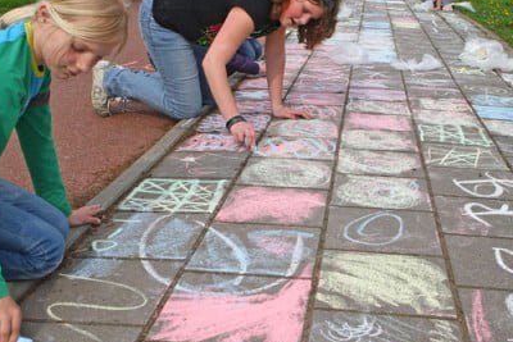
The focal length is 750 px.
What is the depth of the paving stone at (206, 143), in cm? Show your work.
Edges: (176, 149), (245, 149)
Actual span ~ 39.8 cm
Span in the image = 245 - 176 = 69 px
Depth = focal length * actual span / span in the image = 750 * 39.8 / 69 = 432.6 cm
